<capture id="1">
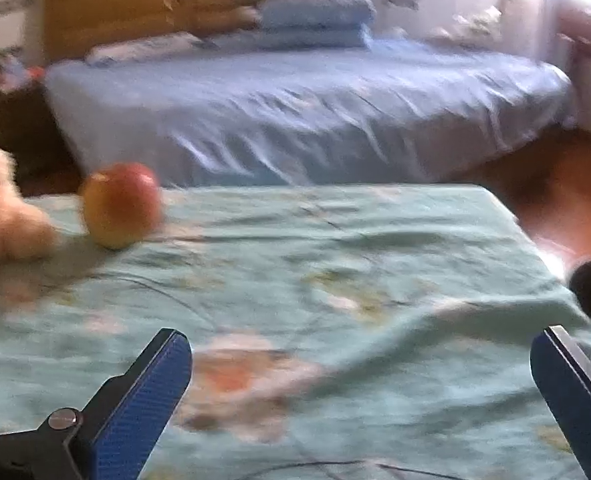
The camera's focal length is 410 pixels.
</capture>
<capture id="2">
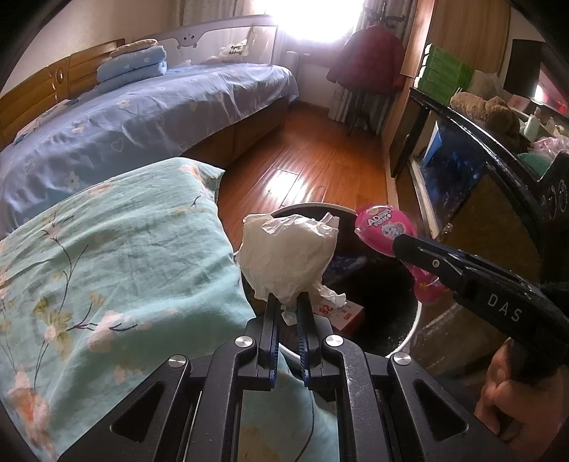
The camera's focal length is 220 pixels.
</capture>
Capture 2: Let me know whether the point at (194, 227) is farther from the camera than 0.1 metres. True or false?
True

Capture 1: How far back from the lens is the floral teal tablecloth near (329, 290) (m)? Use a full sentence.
The distance from the camera to the floral teal tablecloth near (329, 290) is 0.347 metres.

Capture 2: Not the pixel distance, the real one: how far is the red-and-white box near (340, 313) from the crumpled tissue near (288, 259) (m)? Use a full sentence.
The vector from the red-and-white box near (340, 313) to the crumpled tissue near (288, 259) has a length of 0.199 metres.

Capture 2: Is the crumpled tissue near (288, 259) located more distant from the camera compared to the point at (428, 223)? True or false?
False

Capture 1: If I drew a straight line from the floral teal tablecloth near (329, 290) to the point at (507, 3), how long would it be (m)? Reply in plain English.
Straight-line distance, the floral teal tablecloth near (329, 290) to the point at (507, 3): 1.921 metres.

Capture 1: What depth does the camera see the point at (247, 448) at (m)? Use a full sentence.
In camera coordinates, the point at (247, 448) has a depth of 0.223 metres.

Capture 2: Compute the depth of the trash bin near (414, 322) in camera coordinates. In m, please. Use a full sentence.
The trash bin near (414, 322) has a depth from the camera of 0.183 metres.

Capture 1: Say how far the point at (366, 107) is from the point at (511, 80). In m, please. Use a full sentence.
Measured point to point, the point at (366, 107) and the point at (511, 80) are 0.723 metres apart.

